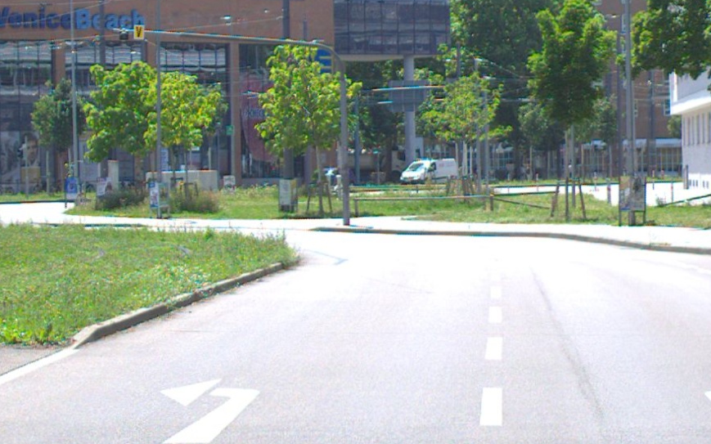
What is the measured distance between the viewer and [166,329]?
2612 cm

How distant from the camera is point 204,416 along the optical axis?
16674 mm

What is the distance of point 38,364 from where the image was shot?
2102 cm

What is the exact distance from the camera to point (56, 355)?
22.0 metres

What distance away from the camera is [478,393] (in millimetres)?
18895
